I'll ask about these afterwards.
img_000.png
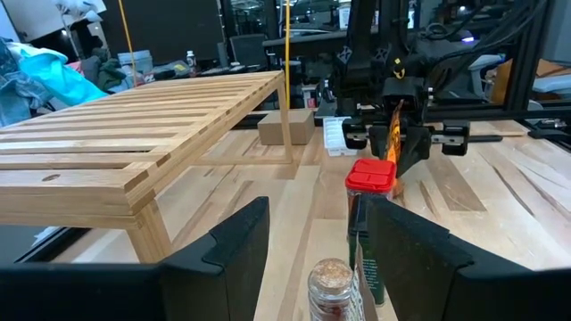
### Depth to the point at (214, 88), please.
39.1 cm

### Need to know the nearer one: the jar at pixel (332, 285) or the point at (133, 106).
the jar at pixel (332, 285)

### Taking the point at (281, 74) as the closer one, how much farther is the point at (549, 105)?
15.6 cm

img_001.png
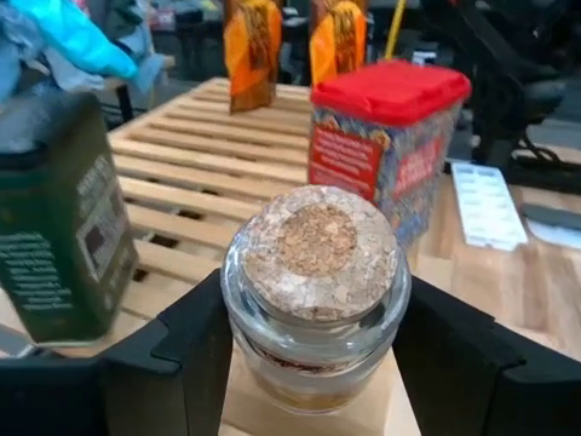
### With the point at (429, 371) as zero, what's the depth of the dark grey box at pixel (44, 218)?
3.4 cm

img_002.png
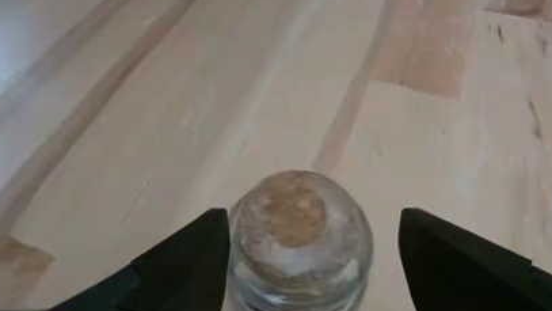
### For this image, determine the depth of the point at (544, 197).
18.0 cm

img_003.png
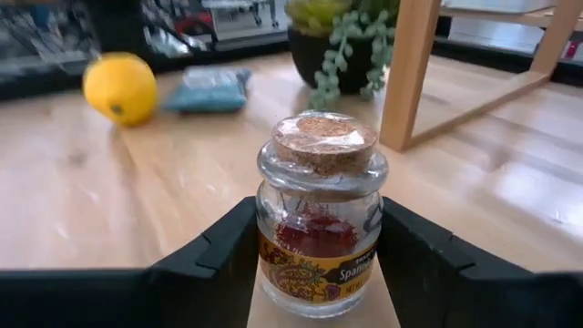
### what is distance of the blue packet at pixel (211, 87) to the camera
25.3 cm

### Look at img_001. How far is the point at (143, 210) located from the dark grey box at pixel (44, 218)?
11.6 cm

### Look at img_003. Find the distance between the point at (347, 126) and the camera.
9.0 cm

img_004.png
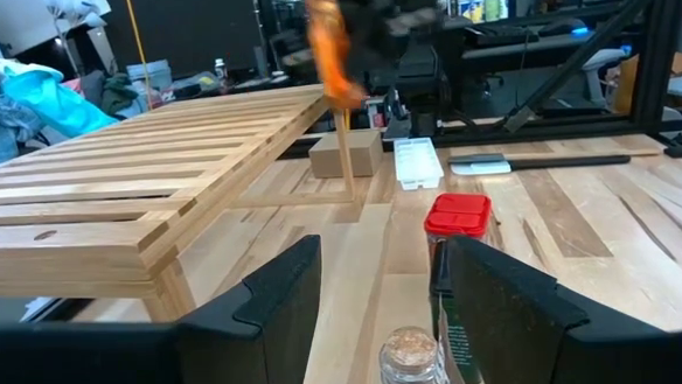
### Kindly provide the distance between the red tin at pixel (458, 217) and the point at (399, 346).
12.3 cm

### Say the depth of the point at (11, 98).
108.4 cm

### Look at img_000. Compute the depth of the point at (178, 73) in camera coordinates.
231.3 cm

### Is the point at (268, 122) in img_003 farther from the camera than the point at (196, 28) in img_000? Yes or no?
no

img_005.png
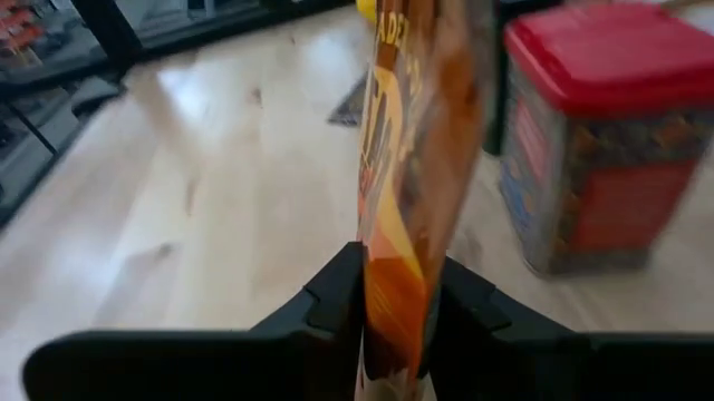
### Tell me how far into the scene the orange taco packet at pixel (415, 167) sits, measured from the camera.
5.8 cm

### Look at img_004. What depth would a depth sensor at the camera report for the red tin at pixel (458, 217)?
30.4 cm

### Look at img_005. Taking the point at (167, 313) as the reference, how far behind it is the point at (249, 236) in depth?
2.7 cm

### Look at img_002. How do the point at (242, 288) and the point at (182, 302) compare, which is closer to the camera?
the point at (182, 302)

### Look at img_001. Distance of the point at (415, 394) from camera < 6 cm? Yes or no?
no

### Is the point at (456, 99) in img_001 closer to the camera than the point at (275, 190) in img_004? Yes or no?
yes

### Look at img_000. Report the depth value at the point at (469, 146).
53.9 cm

